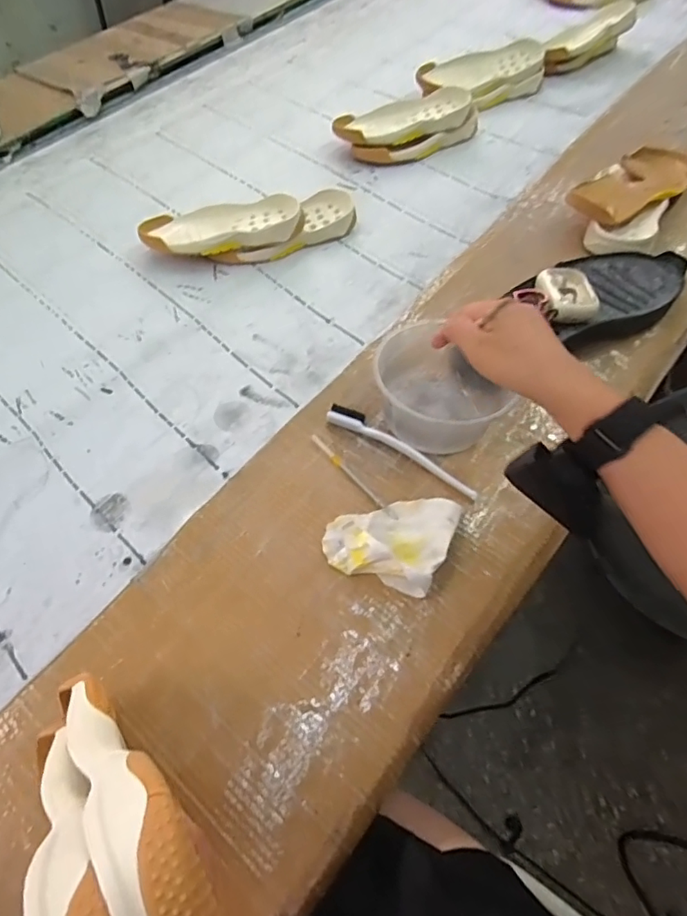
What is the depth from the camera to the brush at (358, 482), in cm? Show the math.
Edge pixels: (311, 435), (393, 518)
Actual span parallel to the image plane ~ 11.6 cm
Span in the image = sqrt((393 - 311)**2 + (518 - 435)**2) = 117 px
Focal length ~ 530 px
Depth = focal length * actual span / span in the image = 530 * 11.6 / 117 = 52.5 cm
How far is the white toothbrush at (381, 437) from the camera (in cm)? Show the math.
Edge pixels: (328, 411), (475, 491)
Actual span parallel to the image plane ~ 17.1 cm
Span in the image = sqrt((475 - 328)**2 + (491 - 411)**2) = 167 px
Depth = focal length * actual span / span in the image = 530 * 17.1 / 167 = 54.3 cm
